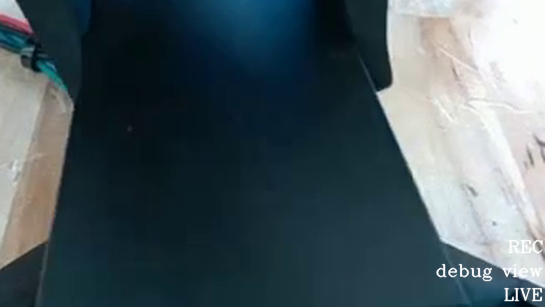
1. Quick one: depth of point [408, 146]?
Around 0.151 m.
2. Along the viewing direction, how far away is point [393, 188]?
It's 0.079 m away.
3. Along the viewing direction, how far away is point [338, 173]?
That's 0.080 m.
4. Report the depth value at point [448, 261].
Estimated at 0.072 m.
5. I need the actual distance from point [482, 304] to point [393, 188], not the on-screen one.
Just about 0.018 m.
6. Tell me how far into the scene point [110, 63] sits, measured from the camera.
It's roughly 0.092 m from the lens.
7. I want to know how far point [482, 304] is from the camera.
The camera is 0.074 m from point [482, 304].
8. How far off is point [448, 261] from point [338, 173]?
I'd say 0.018 m.
